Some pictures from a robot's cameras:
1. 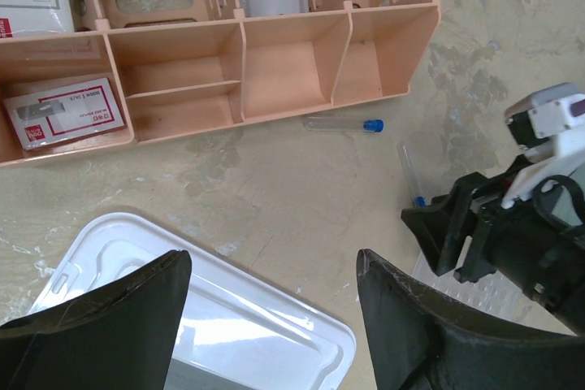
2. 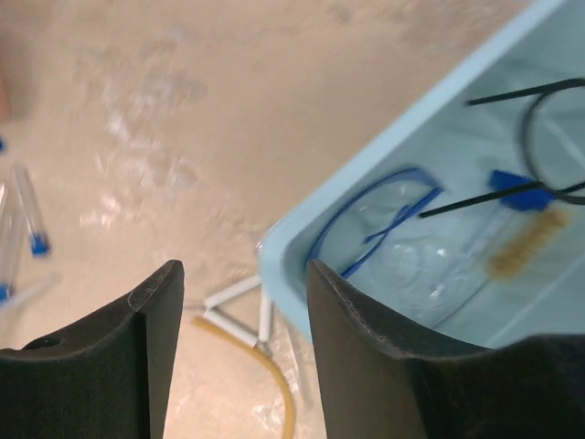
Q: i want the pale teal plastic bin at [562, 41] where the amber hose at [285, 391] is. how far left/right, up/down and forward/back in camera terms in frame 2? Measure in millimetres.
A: Left by 193 millimeters / down by 286 millimeters / forward by 82 millimeters
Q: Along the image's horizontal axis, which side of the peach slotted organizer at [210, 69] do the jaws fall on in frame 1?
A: Right
